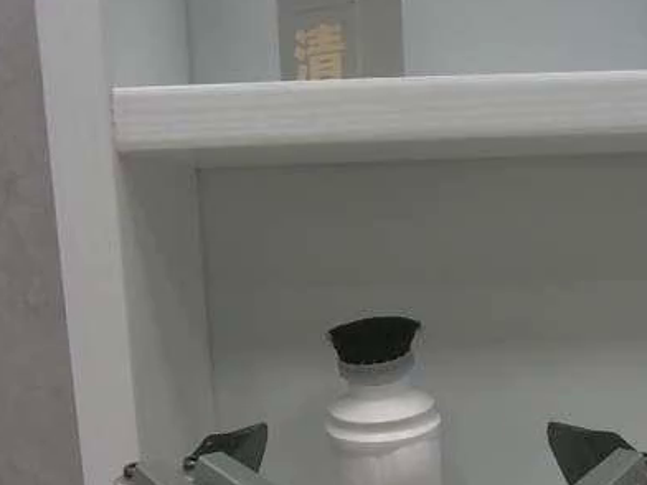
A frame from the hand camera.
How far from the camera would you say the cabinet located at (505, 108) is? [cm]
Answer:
17.9 centimetres
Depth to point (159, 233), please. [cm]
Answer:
21.8 centimetres
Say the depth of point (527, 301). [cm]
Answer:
27.2 centimetres
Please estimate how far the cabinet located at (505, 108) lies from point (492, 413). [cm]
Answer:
14.9 centimetres
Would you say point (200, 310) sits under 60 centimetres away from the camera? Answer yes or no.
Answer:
yes
